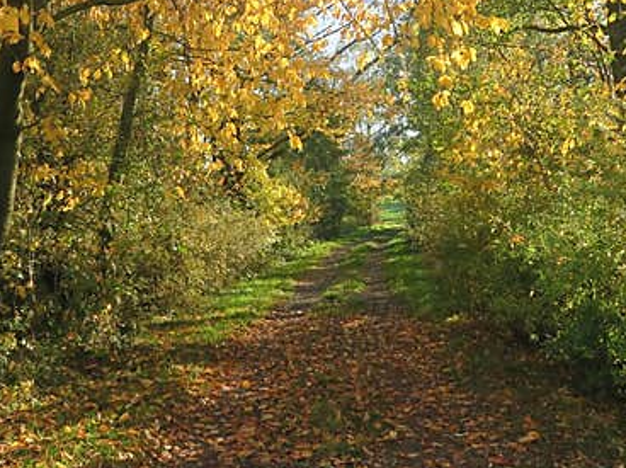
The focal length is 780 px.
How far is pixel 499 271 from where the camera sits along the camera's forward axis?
32.0 ft

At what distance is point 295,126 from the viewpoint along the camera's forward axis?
11844mm

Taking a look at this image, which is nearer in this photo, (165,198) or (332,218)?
(165,198)

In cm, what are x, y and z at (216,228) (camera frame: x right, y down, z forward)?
(-173, -14, 1438)

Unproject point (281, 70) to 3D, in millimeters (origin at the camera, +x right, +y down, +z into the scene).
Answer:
(-271, -1437, 6680)

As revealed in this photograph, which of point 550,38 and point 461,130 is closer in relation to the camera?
point 461,130

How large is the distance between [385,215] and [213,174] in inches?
1361

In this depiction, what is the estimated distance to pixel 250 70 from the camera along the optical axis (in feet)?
23.9

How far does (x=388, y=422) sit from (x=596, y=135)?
11.6ft

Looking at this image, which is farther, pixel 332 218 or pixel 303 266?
pixel 332 218

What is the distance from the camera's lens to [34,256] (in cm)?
861

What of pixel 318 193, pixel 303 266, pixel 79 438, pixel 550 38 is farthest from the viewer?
pixel 318 193

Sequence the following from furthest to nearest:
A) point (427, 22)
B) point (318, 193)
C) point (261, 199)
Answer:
1. point (318, 193)
2. point (261, 199)
3. point (427, 22)

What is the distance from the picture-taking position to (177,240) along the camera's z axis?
1171cm

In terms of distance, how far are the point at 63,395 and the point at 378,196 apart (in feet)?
85.8

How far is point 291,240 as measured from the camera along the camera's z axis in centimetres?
2580

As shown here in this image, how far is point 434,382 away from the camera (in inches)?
340

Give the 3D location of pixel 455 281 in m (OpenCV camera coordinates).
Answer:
(2.15, 0.68, 11.77)

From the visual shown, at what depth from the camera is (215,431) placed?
7.16m

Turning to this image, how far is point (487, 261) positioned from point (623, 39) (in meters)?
3.37

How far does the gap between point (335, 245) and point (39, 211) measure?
2341 centimetres

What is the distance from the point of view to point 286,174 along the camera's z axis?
79.8ft

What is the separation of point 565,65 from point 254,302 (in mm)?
7805
